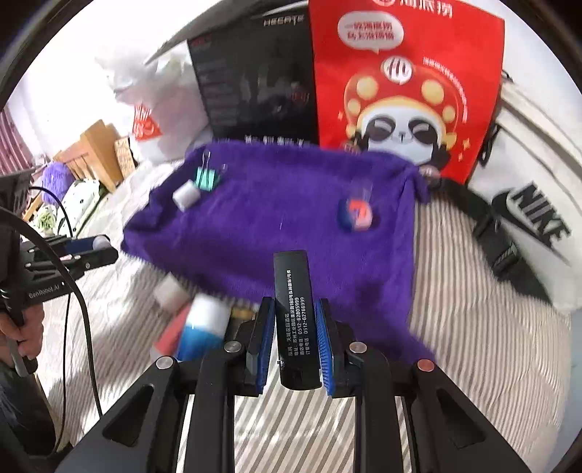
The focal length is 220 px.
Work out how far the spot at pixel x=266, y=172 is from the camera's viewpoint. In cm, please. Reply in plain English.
From the lens, the spot at pixel x=266, y=172 is about 31 centimetres away.
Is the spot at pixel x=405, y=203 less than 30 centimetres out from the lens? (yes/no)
Yes.
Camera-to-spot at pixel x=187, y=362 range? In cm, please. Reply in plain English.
The spot at pixel x=187, y=362 sits 7 centimetres from the camera.
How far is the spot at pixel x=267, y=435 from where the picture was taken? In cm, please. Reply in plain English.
The spot at pixel x=267, y=435 lies at roughly 13 centimetres from the camera.
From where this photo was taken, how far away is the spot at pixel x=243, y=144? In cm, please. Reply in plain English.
Along the camera's viewing axis, the spot at pixel x=243, y=144 is 31 centimetres out.
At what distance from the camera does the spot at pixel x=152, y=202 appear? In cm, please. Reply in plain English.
Along the camera's viewing axis, the spot at pixel x=152, y=202 is 26 centimetres out.
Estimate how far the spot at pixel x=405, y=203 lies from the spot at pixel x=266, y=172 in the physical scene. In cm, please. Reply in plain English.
distance from the spot at pixel x=266, y=172 to the spot at pixel x=405, y=203 is roughly 19 centimetres
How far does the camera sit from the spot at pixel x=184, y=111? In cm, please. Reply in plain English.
The estimated depth of the spot at pixel x=184, y=111 from the camera is 31 centimetres.
